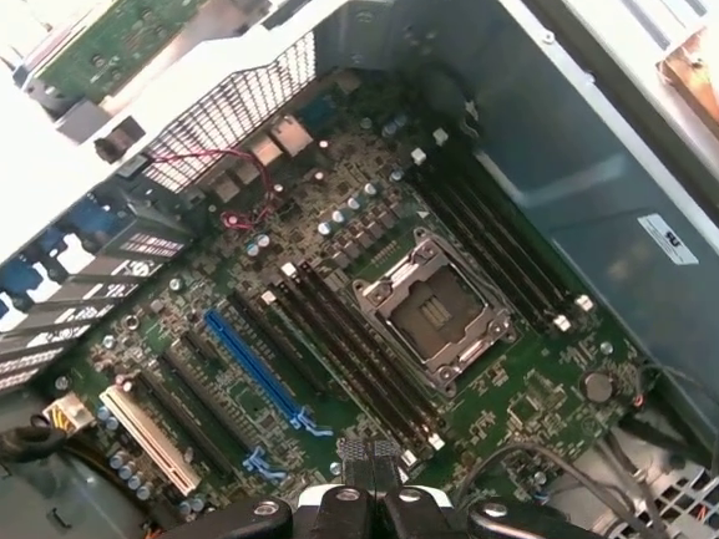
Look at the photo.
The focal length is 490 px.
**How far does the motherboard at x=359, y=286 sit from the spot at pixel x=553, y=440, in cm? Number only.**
17.4

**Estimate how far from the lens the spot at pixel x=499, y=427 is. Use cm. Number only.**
34.4

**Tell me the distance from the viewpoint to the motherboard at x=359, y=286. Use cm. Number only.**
34.2

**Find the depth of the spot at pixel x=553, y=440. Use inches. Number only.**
13.6

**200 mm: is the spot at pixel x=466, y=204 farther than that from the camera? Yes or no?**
yes

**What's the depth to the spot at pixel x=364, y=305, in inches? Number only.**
13.3

